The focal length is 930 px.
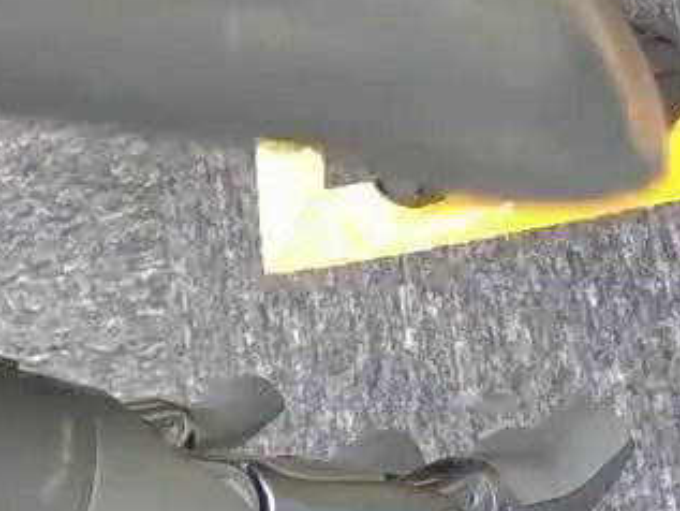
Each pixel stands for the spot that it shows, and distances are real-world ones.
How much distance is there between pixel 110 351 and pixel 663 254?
50.0 centimetres

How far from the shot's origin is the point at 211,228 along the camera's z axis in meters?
0.836

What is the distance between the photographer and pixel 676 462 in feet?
2.067

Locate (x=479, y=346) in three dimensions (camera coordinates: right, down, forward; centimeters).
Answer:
(10.6, 6.8, 70.5)

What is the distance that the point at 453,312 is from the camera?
71.7 cm

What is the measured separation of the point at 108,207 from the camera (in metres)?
0.893

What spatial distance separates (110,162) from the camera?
90.3 cm

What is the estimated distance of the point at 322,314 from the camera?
30.35 inches

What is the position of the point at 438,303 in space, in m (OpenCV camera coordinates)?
(0.077, 0.037, 0.725)

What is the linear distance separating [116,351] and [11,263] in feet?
0.540

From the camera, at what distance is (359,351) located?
75.1 centimetres

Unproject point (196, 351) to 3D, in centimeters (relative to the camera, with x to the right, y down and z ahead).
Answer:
(-12.5, 8.3, 82.6)

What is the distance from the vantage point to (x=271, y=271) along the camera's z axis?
0.800 m

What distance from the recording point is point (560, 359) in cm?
67.5

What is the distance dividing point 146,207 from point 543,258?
1.253ft
